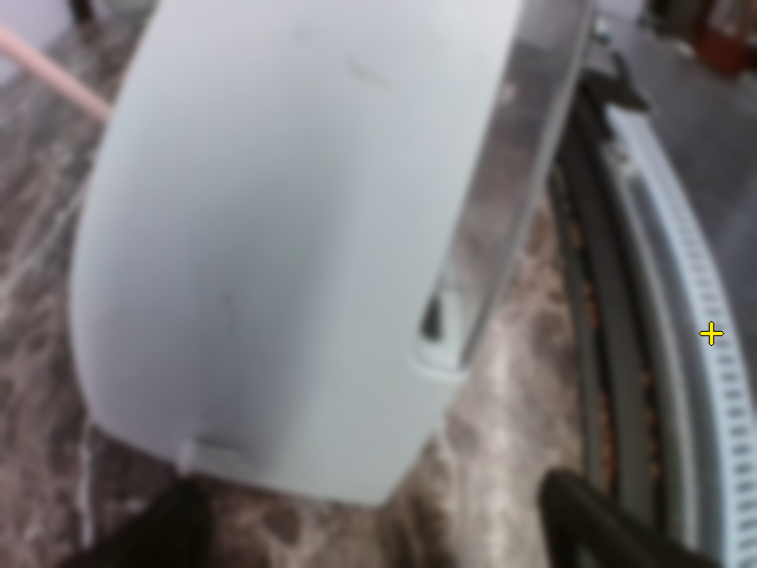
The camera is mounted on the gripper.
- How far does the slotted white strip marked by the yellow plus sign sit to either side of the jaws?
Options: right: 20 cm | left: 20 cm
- right: 20 cm
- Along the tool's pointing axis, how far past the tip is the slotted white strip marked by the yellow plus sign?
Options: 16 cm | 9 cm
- 9 cm
